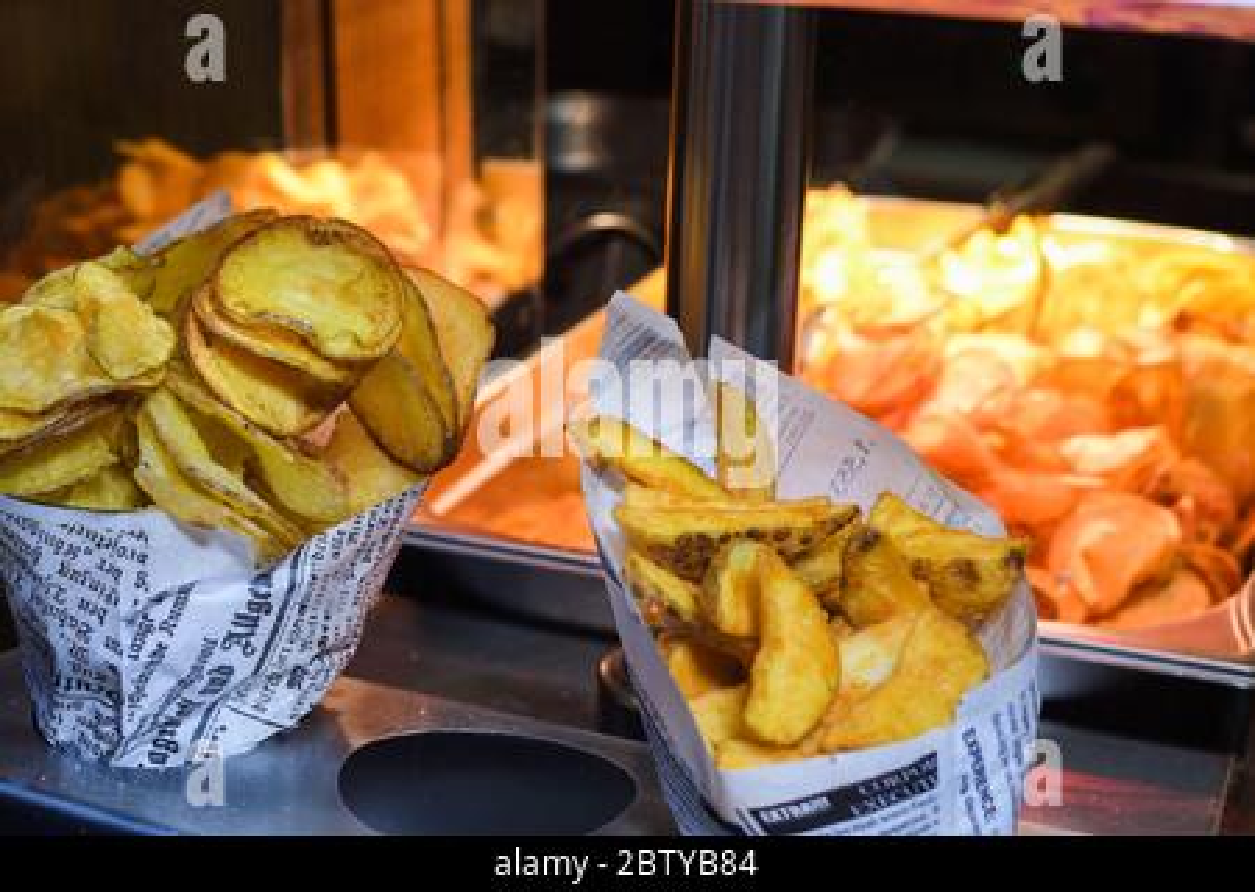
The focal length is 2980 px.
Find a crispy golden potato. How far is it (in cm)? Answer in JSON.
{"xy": [723, 525], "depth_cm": 89.9}
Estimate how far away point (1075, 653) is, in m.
1.087
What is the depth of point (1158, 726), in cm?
108.2
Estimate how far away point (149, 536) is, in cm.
91.1
